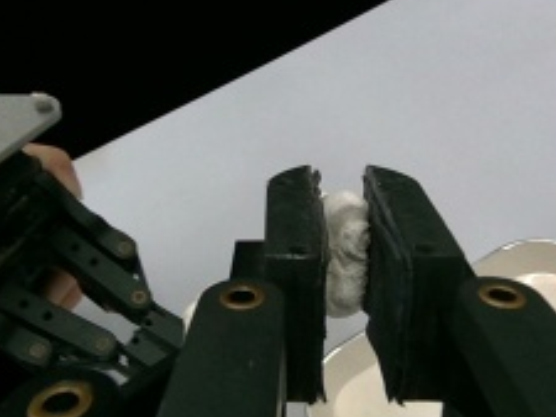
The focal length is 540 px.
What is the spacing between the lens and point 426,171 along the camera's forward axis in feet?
1.128

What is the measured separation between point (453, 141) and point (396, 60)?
0.126m

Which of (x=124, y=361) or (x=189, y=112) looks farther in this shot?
(x=189, y=112)

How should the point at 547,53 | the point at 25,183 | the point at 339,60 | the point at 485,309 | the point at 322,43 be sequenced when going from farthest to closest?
the point at 322,43 → the point at 339,60 → the point at 547,53 → the point at 25,183 → the point at 485,309

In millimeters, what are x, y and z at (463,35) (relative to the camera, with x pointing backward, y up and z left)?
(-439, 146, -156)

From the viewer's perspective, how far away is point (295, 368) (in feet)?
0.267

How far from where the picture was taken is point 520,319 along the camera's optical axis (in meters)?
0.063

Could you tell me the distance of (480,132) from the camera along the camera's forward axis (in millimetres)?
351

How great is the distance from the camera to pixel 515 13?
436mm

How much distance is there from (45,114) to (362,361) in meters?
0.178

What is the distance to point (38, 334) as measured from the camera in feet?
0.659

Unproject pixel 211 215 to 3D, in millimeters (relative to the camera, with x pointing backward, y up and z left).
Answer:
(-390, -5, 48)

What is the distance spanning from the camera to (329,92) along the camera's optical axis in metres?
0.448

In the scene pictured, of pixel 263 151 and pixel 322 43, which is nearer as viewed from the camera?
pixel 263 151

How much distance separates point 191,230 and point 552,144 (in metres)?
0.244

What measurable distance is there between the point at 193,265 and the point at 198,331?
0.301 metres

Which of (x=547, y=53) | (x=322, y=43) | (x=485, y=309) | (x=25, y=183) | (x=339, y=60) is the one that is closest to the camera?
(x=485, y=309)

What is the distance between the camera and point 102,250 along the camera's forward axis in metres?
0.217

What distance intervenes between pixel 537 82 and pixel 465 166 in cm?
9.4

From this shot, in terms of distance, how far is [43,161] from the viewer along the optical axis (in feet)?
0.733

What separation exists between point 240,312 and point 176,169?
0.390 m

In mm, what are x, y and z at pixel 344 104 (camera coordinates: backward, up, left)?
(-429, 84, -54)

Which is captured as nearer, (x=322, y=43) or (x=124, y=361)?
(x=124, y=361)
